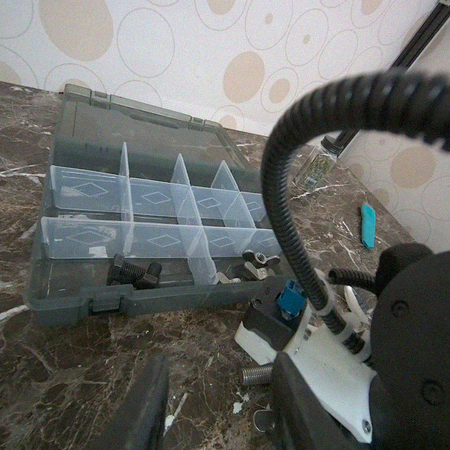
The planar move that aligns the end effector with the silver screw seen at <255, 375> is 3.7 centimeters right and 14.1 centimeters down.
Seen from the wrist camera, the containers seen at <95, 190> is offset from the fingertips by 13.3 centimeters left.
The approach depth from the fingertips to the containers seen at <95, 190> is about 20.5 centimeters.
